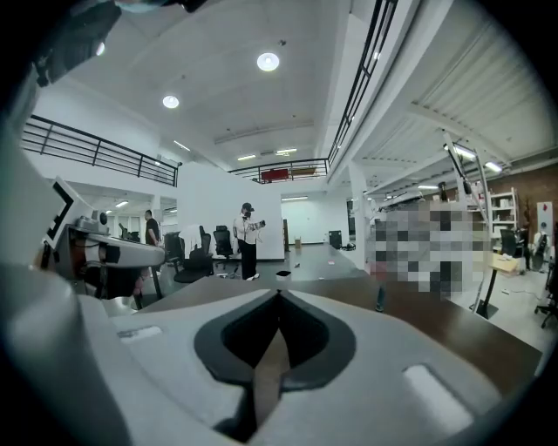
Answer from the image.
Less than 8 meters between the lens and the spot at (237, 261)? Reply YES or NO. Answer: YES
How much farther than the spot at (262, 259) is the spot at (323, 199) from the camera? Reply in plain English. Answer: The camera's distance to the spot at (323, 199) is greater than its distance to the spot at (262, 259) by 2.00 meters.
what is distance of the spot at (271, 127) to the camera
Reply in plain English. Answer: The estimated depth of the spot at (271, 127) from the camera is 5.66 meters.
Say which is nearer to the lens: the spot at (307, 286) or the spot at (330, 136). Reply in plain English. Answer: In the depth comparison of the spot at (307, 286) and the spot at (330, 136), the closer one is the spot at (307, 286).
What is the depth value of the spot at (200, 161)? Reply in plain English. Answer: The spot at (200, 161) appears at a camera distance of 6.33 meters.
